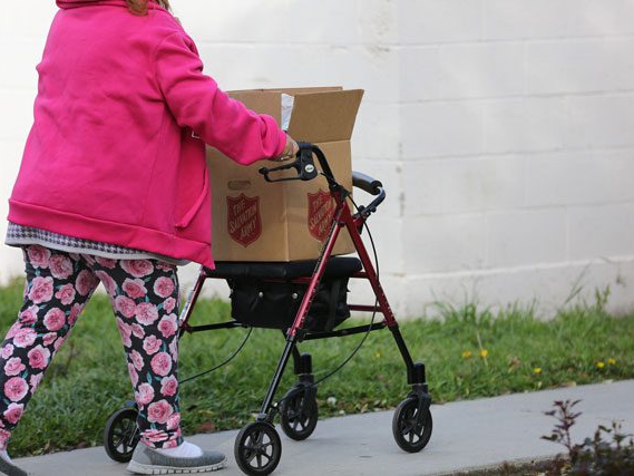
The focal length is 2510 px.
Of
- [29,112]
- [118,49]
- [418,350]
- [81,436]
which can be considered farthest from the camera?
[29,112]

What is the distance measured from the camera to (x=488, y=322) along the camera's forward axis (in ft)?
40.8

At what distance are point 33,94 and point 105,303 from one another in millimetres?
1461

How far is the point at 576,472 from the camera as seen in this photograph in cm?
645

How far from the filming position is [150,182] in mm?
7810

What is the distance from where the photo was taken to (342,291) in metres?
8.79

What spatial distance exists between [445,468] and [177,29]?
70.5 inches

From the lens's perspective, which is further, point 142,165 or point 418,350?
point 418,350

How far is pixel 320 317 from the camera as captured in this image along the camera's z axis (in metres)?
8.63

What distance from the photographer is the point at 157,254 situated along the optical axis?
310 inches

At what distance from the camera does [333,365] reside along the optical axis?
35.9 feet

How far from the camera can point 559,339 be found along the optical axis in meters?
12.0

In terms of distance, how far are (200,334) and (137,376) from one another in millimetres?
3852

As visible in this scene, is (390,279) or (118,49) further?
(390,279)

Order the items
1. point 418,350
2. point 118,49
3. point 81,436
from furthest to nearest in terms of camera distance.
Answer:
point 418,350
point 81,436
point 118,49

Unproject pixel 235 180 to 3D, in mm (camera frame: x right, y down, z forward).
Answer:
(-277, -197, 8535)

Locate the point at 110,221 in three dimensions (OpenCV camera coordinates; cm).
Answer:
(-64, -5, 775)

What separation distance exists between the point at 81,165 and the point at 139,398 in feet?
2.90

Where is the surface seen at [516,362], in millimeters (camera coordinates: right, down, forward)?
(890, 557, 11182)

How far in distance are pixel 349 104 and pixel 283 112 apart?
0.24 meters

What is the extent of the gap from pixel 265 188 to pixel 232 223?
217 mm

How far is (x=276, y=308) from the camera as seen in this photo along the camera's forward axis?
8598mm
